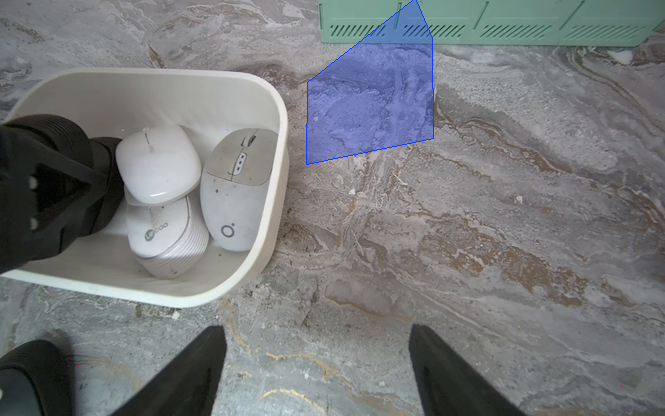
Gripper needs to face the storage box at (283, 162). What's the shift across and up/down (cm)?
For the TCP to aim directly at the storage box at (283, 162), the required in-plane correction is 2.7 cm to the left and 4.0 cm up.
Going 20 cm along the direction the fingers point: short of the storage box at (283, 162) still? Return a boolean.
false
